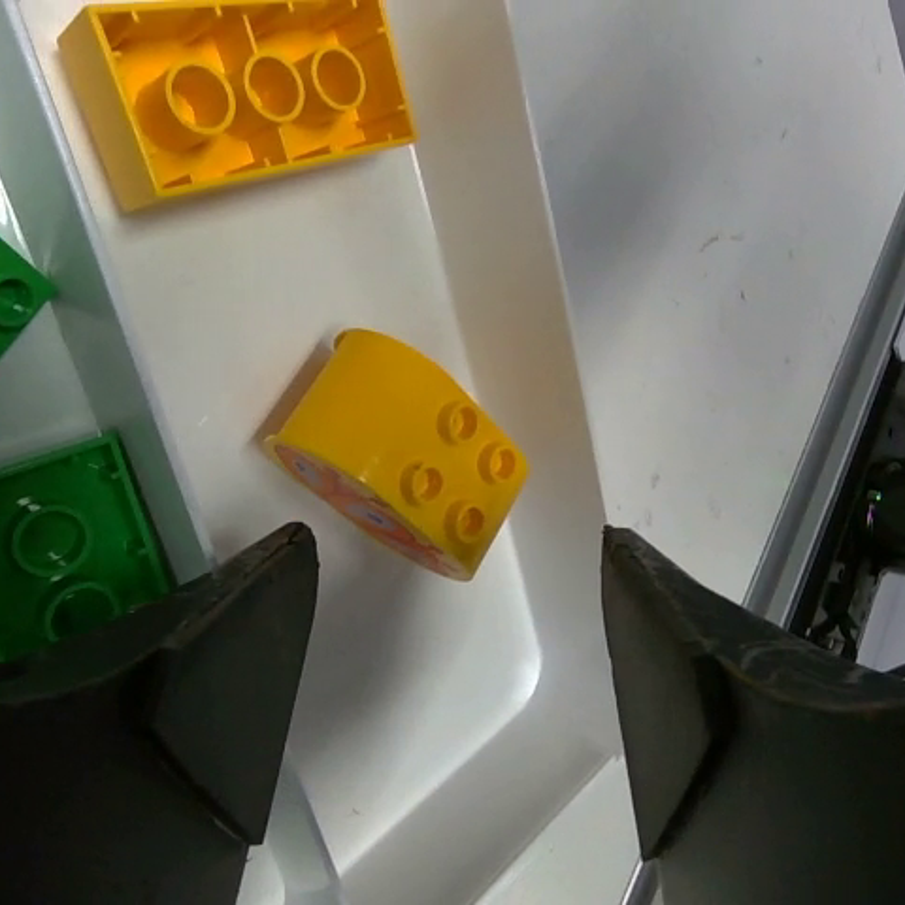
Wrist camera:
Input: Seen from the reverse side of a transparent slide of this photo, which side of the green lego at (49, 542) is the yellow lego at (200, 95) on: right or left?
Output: left
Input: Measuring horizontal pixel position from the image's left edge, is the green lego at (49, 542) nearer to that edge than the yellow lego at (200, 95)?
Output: yes
